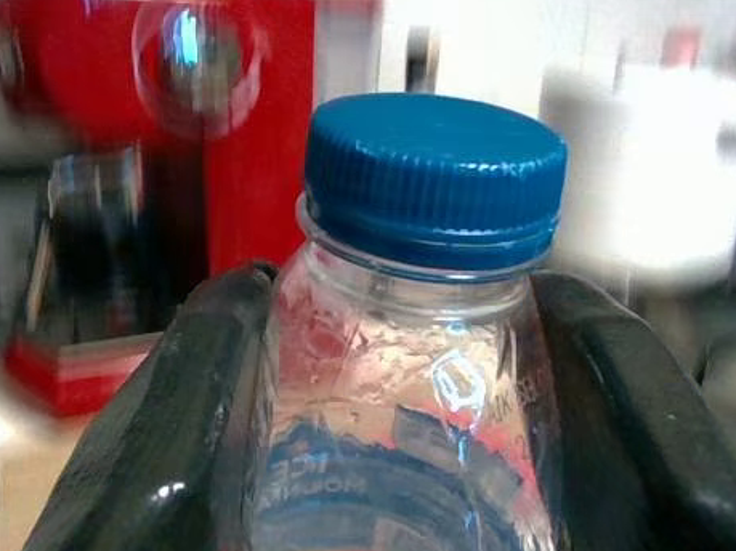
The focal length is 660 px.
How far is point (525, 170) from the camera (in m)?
0.068
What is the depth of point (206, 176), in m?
0.402
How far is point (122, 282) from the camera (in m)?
0.481
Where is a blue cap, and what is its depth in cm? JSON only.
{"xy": [438, 181], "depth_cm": 6.7}
